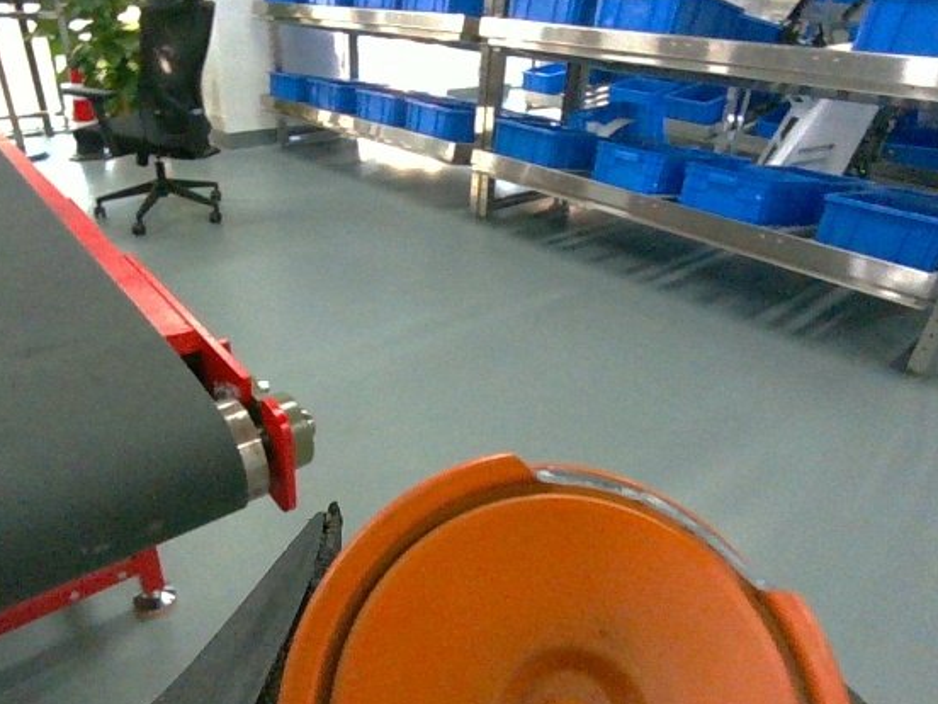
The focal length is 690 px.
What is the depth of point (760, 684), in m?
0.067
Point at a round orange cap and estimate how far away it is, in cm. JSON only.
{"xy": [549, 635], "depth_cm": 6.4}
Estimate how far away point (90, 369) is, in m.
0.563
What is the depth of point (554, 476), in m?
0.078
